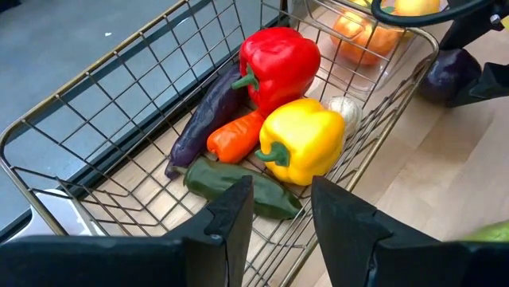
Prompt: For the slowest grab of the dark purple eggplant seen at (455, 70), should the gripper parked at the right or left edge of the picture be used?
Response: left

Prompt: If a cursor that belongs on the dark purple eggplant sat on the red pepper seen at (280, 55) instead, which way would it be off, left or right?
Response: left

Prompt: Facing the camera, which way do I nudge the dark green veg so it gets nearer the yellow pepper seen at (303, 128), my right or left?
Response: left

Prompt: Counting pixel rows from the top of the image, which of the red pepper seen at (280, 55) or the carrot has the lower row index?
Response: the red pepper

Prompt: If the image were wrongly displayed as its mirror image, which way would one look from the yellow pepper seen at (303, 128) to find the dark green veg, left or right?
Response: right

